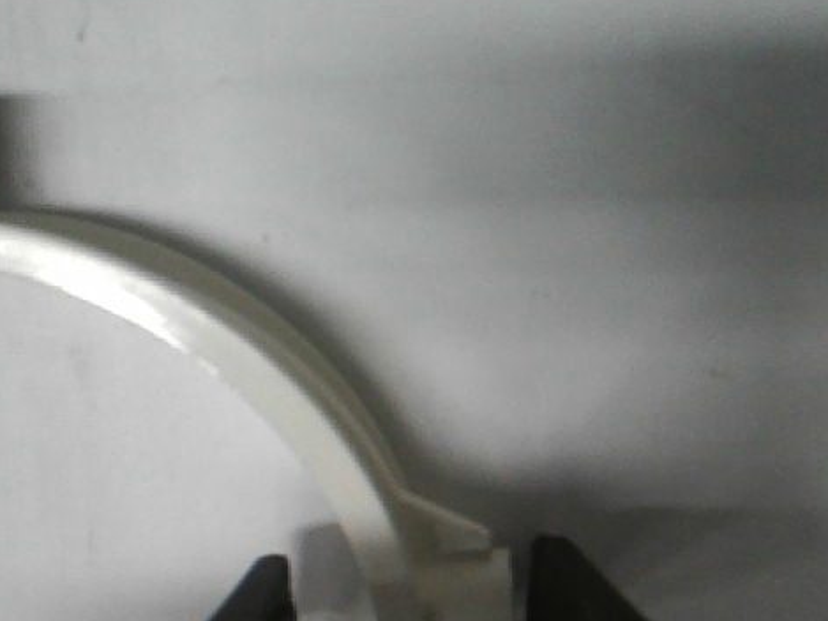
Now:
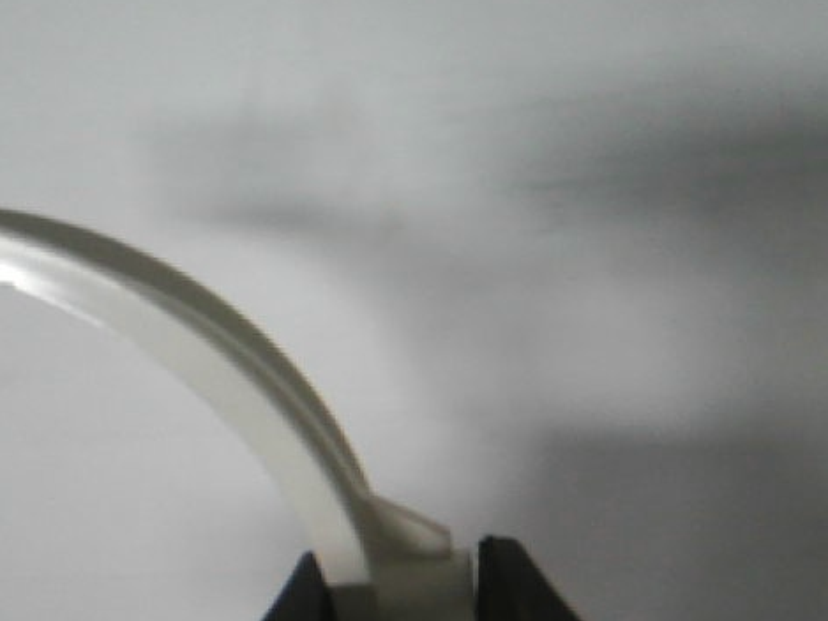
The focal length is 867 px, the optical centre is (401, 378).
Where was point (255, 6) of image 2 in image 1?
out of view
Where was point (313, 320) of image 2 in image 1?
out of view
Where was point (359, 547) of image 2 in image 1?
moved
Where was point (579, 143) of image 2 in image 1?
out of view
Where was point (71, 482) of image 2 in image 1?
out of view
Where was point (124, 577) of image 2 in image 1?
out of view
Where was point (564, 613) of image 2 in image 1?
on the gripper
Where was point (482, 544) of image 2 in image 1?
on the gripper
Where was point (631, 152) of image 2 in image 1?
out of view
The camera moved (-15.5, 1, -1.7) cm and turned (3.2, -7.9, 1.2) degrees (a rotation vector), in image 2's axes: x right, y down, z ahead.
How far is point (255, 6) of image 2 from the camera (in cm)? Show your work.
In image 1: out of view, so can't triangulate
Estimated depth ≈ 16.7 cm
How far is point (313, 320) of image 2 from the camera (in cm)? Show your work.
In image 1: out of view, so can't triangulate
Estimated depth ≈ 17.5 cm
